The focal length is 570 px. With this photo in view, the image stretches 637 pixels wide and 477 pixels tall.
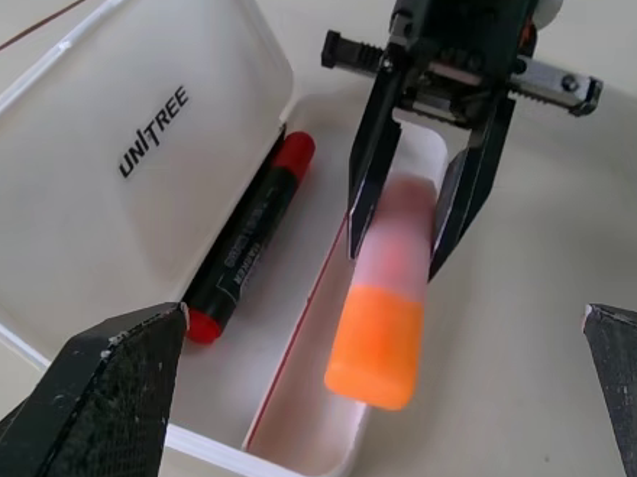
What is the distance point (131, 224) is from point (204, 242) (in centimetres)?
3.4

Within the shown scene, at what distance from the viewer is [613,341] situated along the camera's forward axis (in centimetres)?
8.8

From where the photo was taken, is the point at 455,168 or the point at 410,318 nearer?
the point at 410,318

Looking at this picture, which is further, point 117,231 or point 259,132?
point 259,132

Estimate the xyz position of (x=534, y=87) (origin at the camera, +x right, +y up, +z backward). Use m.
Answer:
(0.075, 0.052, -0.199)

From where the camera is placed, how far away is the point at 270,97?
0.296 meters

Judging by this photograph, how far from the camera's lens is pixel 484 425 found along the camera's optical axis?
0.741 feet

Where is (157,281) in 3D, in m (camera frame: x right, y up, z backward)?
(-0.062, -0.017, -0.221)

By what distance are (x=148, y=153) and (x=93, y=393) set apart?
175 millimetres

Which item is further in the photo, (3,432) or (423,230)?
(423,230)

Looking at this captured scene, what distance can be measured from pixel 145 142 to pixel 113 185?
2.5 centimetres

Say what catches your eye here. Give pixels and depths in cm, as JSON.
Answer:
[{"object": "red marker", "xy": [248, 239], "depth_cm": 24.2}, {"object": "highlighter", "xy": [382, 308], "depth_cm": 17.3}, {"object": "raised lid", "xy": [87, 149], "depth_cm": 20.3}, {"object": "open case", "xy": [304, 474], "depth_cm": 20.3}, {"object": "thin red pen", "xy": [290, 349], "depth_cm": 23.2}]

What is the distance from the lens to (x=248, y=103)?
0.282 meters

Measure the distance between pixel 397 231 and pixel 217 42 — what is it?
0.435 ft

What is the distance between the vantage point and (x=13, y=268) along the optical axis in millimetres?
174

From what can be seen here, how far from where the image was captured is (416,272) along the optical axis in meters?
0.188

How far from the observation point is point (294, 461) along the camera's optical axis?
0.204m

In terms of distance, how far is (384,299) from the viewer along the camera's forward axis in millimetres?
175
